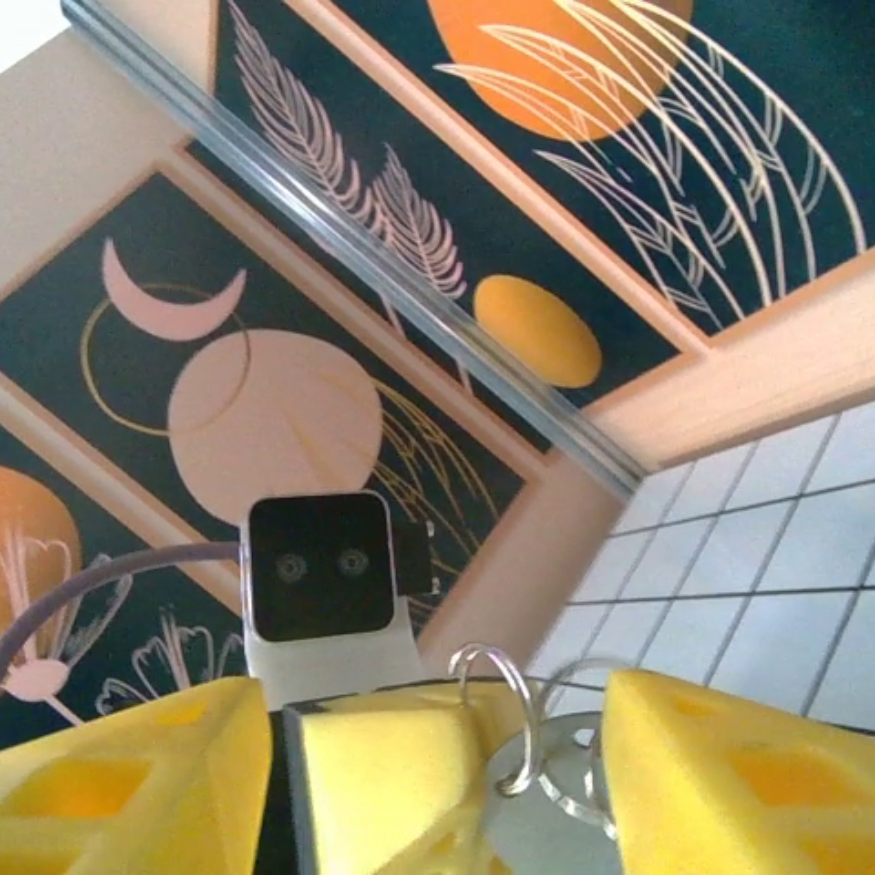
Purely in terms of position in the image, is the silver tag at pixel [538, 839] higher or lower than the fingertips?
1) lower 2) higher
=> 1
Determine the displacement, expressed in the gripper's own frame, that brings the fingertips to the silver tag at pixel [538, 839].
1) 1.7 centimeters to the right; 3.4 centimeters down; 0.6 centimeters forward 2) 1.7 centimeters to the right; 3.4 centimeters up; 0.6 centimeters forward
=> 1
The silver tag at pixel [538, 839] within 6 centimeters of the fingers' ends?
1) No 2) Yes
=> 2
